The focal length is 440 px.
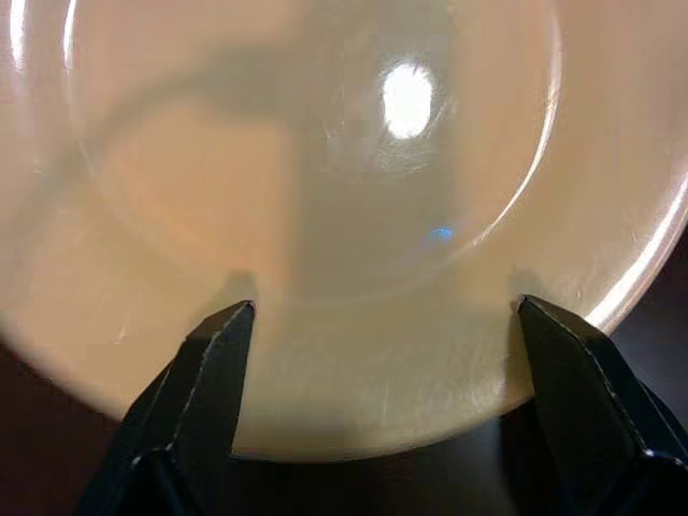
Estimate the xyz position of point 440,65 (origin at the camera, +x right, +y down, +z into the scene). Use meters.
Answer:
(0.025, -0.051, 0.115)

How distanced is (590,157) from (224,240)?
98mm

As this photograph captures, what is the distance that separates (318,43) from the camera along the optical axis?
11.5cm

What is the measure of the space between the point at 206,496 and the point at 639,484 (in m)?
0.07

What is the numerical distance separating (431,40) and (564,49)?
0.114 ft

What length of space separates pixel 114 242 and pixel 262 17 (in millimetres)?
72

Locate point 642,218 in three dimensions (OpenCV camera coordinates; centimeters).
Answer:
(7.0, -0.9, 10.2)

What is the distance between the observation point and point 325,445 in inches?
3.86

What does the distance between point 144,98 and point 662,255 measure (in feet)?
0.45

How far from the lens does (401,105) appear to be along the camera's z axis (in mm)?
116

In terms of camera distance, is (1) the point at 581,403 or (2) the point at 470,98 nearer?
(1) the point at 581,403

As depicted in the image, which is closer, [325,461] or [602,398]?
[602,398]

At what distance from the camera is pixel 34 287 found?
0.349ft

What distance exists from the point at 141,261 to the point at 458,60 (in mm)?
100

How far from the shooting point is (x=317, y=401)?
0.10 m

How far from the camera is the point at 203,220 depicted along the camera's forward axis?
120 mm

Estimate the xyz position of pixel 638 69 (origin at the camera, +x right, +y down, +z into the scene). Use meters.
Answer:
(0.070, -0.045, 0.103)

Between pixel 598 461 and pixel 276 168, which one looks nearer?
pixel 598 461

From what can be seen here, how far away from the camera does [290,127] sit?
0.12 metres

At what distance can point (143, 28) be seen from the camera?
4.64 inches

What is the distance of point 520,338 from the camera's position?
0.10 metres
